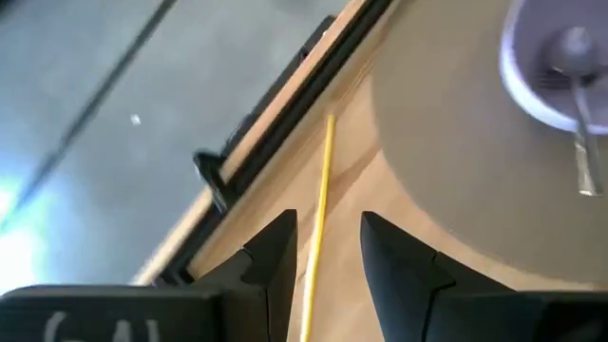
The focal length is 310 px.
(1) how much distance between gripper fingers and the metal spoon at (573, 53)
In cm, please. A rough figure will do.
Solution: 34 cm
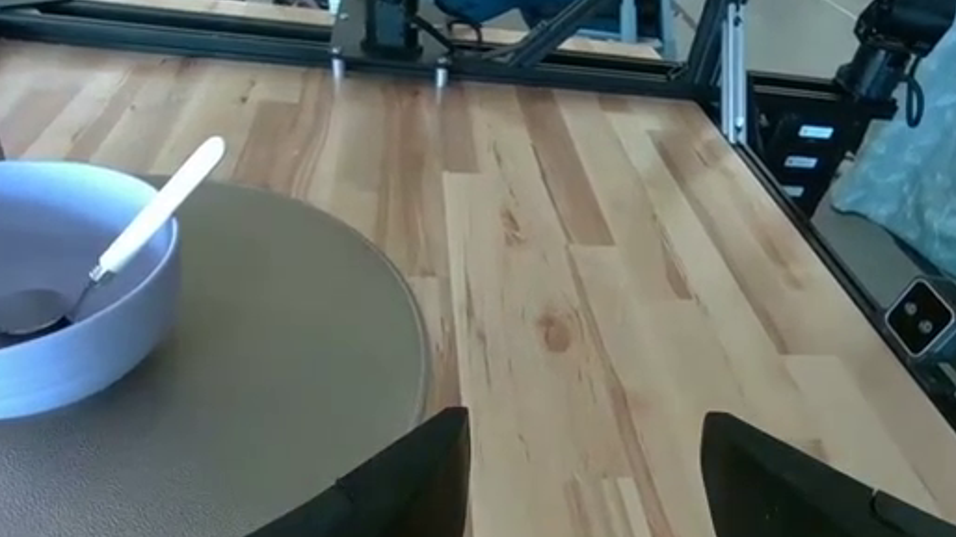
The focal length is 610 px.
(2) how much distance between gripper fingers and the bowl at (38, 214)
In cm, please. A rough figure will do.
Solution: 37 cm
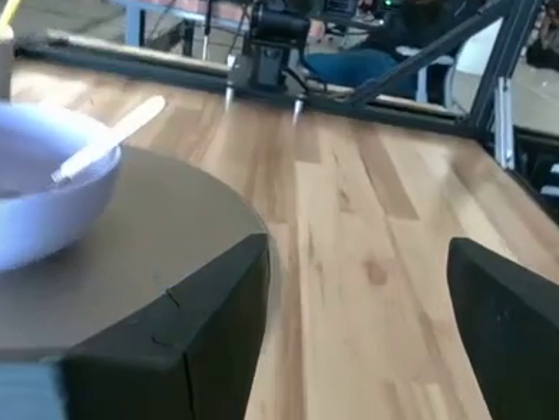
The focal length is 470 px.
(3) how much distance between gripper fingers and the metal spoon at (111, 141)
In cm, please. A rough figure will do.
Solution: 29 cm
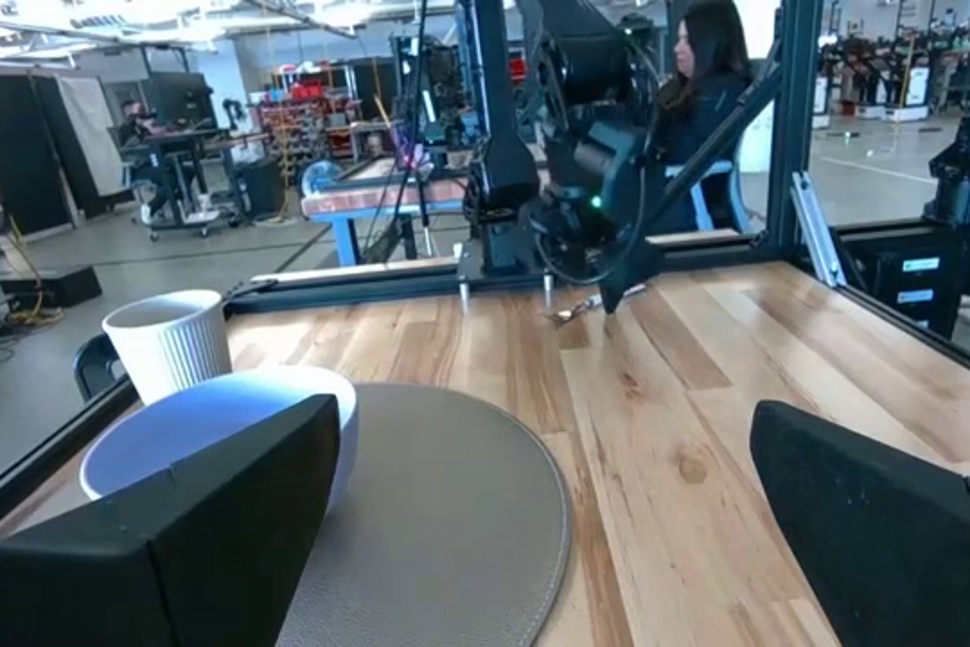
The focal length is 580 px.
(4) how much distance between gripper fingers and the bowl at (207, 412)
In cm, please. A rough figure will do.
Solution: 35 cm
